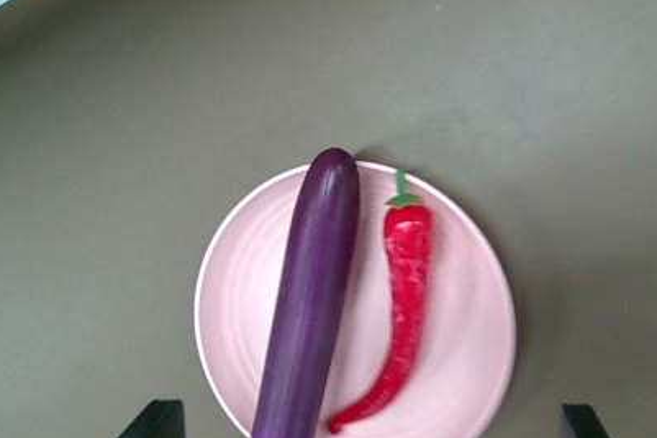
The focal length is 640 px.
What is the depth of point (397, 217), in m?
0.356
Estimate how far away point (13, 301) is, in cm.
44.9
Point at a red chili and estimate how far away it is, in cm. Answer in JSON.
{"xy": [402, 317], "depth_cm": 36.3}
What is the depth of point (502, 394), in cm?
36.3
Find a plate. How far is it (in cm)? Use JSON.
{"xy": [459, 266], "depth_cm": 37.6}
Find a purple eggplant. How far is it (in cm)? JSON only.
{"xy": [305, 323], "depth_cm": 34.6}
